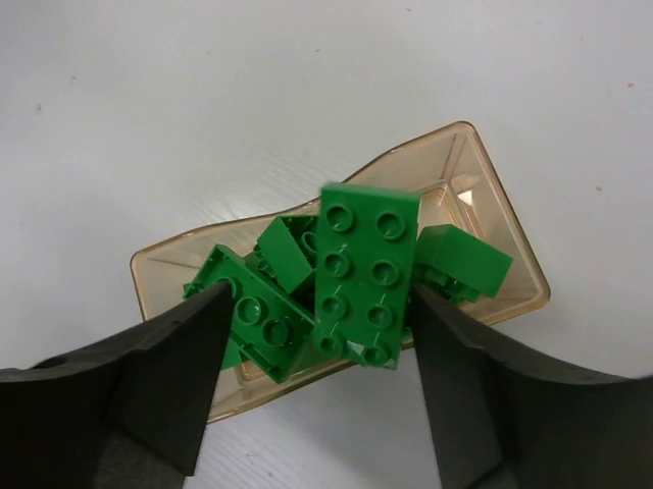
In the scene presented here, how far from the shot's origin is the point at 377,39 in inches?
9.58

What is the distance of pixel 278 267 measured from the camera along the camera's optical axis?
180mm

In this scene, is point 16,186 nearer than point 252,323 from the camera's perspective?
No

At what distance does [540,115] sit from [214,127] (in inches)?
7.57

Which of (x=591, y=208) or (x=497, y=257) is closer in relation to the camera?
(x=497, y=257)

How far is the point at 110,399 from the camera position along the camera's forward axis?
73 millimetres

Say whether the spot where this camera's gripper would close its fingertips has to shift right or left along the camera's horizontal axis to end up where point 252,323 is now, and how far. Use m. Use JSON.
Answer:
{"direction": "left", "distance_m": 0.030}

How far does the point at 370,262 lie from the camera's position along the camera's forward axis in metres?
0.126

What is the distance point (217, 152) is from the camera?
0.248 m

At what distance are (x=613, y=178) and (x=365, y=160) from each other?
5.21 inches

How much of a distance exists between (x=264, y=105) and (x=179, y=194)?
0.077 metres

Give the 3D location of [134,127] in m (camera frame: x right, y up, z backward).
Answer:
(-0.132, 0.075, -0.261)

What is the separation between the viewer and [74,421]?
0.063 metres

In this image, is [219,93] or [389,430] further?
[219,93]

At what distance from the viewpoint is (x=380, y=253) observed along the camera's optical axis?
124 mm

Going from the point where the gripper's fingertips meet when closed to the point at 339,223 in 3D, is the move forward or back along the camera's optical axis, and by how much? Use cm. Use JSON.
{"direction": "back", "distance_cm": 2.4}

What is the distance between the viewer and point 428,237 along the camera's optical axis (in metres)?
0.171

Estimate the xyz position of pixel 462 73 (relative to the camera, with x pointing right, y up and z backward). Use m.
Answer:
(0.074, 0.098, -0.231)

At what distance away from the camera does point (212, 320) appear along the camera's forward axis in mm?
129

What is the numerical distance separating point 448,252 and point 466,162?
0.040m

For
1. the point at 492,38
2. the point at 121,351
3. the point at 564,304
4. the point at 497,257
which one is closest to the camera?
the point at 121,351

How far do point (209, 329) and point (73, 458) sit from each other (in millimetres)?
61

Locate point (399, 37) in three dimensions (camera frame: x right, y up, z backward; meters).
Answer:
(0.039, 0.124, -0.241)

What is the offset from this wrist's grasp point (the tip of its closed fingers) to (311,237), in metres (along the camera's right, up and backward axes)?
(-0.005, 0.021, -0.031)

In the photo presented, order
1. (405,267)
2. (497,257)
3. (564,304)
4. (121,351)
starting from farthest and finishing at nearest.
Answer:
(564,304)
(497,257)
(405,267)
(121,351)

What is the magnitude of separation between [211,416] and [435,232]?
4.64 inches

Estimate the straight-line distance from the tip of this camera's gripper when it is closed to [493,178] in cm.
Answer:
8.2
